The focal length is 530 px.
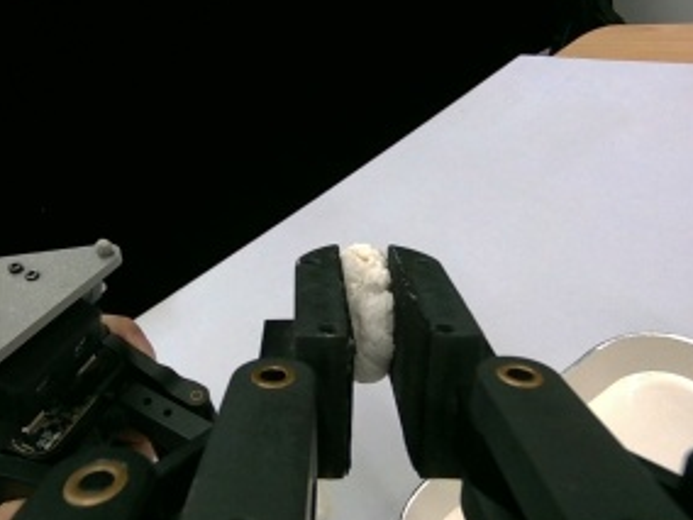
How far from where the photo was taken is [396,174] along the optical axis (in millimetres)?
490

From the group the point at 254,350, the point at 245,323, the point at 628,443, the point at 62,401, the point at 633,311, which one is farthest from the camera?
the point at 245,323

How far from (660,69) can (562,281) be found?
235mm

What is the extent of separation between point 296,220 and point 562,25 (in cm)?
99.0

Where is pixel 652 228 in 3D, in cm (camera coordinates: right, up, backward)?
(16.9, 1.8, -30.2)

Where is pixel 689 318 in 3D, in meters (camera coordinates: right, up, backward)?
(0.156, -0.027, -0.250)

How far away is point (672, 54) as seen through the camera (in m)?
0.450

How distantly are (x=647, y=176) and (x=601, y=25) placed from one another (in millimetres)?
986

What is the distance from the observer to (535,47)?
48.47 inches

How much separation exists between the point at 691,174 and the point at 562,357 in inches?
5.85

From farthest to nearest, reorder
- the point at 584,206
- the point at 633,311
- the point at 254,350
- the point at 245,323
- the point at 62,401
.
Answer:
the point at 245,323 → the point at 254,350 → the point at 584,206 → the point at 633,311 → the point at 62,401

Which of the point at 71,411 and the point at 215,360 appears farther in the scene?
the point at 215,360

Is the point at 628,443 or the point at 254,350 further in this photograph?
the point at 254,350

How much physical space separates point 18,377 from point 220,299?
323 mm

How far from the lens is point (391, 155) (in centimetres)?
53.0

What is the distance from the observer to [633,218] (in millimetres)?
314

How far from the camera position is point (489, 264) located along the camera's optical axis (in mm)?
339

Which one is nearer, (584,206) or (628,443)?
(628,443)

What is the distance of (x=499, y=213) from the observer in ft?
1.235

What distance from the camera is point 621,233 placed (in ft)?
1.015

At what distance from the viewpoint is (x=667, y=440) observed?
0.212m

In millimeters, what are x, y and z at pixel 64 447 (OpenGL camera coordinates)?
(-85, -56, -154)

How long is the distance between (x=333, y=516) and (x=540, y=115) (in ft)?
1.171
